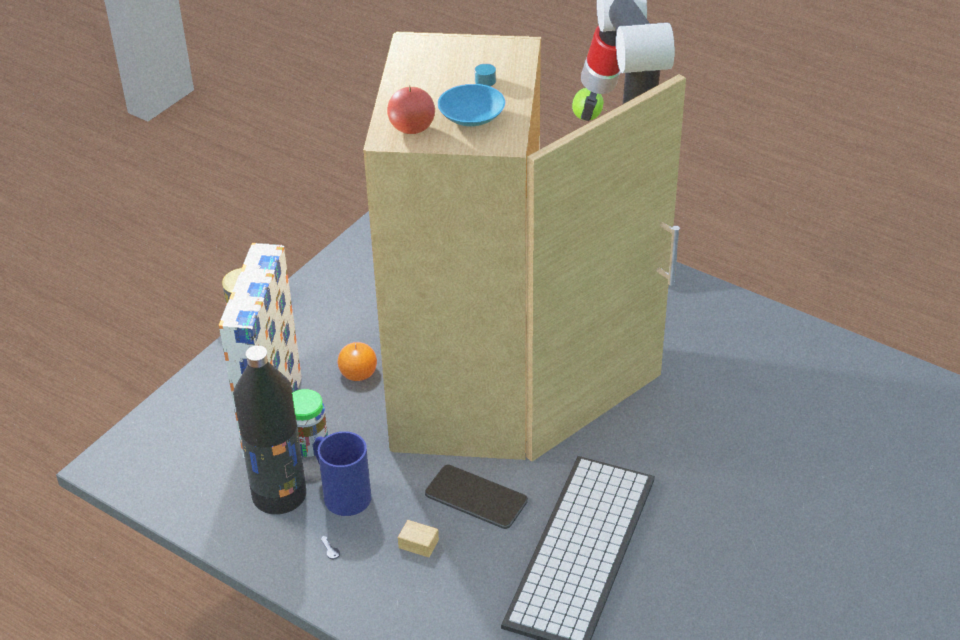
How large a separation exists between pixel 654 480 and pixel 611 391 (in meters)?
0.177

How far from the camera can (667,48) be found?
2.381m

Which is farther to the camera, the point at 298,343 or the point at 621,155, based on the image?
the point at 298,343

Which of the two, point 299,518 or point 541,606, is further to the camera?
point 299,518

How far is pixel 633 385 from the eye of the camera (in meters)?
2.567

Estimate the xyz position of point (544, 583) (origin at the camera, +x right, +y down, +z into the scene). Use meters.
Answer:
(0.097, 0.395, 2.266)

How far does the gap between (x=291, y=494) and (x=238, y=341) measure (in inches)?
10.31

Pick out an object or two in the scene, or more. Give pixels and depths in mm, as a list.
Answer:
- bowl (471, 104): 2160 mm
- keyboard (579, 553): 2307 mm

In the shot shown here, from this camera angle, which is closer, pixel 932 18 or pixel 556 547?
pixel 556 547

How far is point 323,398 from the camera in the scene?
2.590 meters

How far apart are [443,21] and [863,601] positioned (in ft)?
10.241

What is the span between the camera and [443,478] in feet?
7.998

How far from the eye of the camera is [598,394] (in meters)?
2.503

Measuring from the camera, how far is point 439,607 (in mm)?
2258

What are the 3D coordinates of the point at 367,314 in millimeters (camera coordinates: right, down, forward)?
(-204, -10, 2748)

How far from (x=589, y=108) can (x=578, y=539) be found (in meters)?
0.966

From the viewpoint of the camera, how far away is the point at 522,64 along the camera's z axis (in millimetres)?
2243

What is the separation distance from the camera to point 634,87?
2445 millimetres
